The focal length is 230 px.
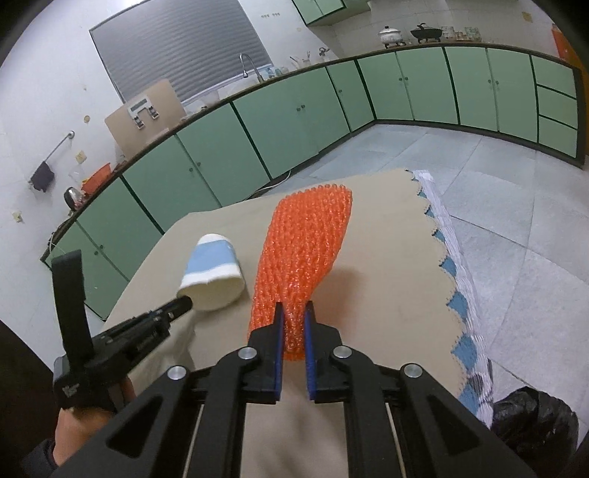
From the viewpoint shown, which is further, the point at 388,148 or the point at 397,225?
the point at 388,148

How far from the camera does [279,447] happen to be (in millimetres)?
109

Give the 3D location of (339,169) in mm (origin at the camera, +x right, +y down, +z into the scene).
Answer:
(321, -499, 1579)

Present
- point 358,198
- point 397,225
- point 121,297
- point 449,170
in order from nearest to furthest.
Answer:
point 397,225 → point 358,198 → point 121,297 → point 449,170

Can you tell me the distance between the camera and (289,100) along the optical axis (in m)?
1.527

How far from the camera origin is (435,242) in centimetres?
18.3

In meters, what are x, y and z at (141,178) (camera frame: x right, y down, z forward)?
(-0.955, -0.391, 1.185)

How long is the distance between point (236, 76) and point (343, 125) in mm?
1102

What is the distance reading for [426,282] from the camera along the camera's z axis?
16.1 centimetres

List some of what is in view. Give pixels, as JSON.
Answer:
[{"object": "black trash bag", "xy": [533, 417]}, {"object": "orange foam net", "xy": [304, 245]}]

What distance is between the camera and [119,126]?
44.05 inches

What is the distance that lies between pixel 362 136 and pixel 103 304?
2.635 m

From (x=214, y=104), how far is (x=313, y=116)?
79.9 cm

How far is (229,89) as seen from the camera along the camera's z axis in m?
1.602

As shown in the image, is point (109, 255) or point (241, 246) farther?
point (109, 255)

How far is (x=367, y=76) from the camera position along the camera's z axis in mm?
1748

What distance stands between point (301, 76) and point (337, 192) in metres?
1.823

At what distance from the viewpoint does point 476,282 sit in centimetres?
58.7
